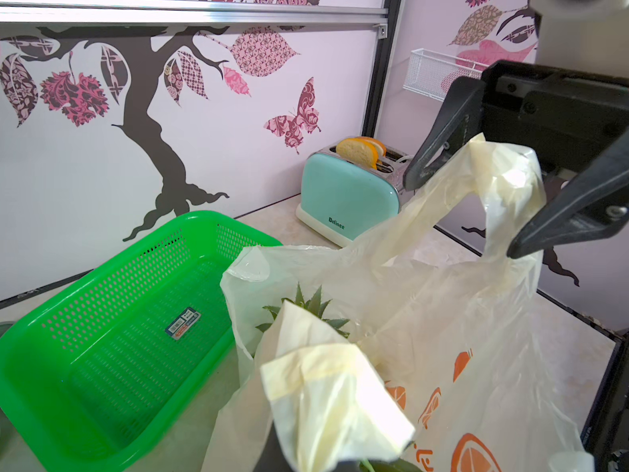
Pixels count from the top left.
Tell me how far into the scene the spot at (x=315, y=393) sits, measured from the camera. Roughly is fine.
roughly 6 cm
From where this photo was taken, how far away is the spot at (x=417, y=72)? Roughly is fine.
roughly 70 cm
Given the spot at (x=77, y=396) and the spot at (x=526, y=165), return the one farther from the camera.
the spot at (x=77, y=396)
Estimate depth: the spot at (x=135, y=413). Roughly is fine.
roughly 36 cm
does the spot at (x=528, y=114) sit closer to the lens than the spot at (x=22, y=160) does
yes
